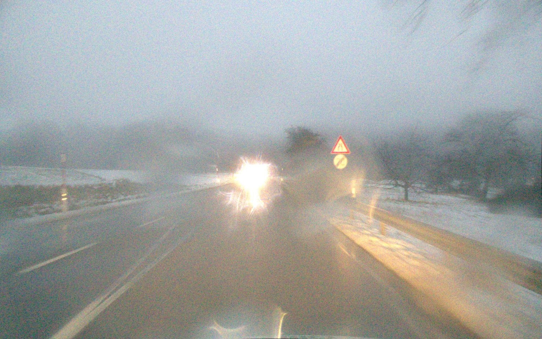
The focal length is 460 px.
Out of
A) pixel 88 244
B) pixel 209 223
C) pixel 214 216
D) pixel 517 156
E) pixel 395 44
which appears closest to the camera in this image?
pixel 395 44

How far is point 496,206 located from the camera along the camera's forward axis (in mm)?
31051

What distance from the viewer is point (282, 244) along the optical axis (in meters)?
9.39

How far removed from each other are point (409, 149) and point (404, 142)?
3.27 ft

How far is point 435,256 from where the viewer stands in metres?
8.08

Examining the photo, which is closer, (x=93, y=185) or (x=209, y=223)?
(x=209, y=223)

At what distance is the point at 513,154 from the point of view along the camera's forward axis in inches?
2038

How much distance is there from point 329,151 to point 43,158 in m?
11.3

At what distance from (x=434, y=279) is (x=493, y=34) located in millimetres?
3209

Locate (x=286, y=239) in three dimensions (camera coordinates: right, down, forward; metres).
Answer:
(0.25, 1.54, 10.14)

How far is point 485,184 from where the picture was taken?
52400 mm

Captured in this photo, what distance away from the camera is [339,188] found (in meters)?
14.9

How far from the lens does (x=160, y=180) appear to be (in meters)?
46.3

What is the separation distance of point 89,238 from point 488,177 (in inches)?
1988

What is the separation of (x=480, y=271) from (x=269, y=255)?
3.40 m

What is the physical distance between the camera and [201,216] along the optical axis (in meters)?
15.1

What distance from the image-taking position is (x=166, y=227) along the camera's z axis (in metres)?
12.2

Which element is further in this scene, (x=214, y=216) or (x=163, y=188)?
(x=163, y=188)

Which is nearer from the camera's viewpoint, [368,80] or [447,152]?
[368,80]

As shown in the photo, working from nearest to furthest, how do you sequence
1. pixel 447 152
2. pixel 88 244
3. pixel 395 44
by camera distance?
pixel 395 44 → pixel 88 244 → pixel 447 152

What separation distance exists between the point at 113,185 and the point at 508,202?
2739 centimetres

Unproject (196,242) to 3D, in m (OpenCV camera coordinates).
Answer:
(-1.69, 1.53, 9.72)

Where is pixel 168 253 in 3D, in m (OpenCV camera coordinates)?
(-1.96, 1.53, 8.40)
